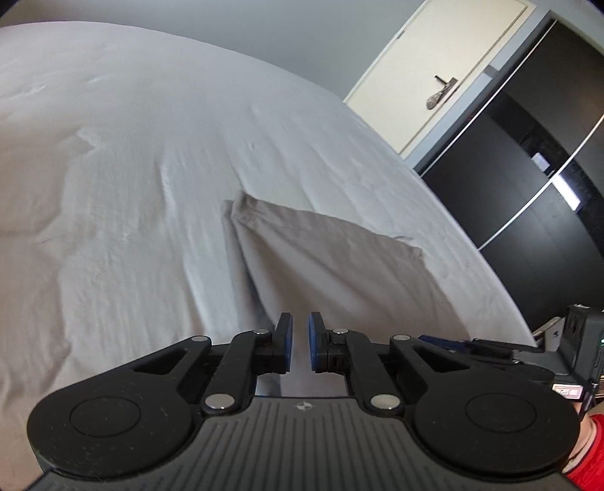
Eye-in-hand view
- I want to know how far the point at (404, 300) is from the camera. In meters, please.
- About 0.37 m.
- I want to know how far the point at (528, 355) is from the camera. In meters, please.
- About 0.18 m.
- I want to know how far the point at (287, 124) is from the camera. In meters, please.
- About 0.60 m.
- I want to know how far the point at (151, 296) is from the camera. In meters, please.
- About 0.20 m.
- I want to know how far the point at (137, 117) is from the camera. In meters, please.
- About 0.33 m.
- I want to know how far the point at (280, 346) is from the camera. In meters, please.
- About 0.10 m.
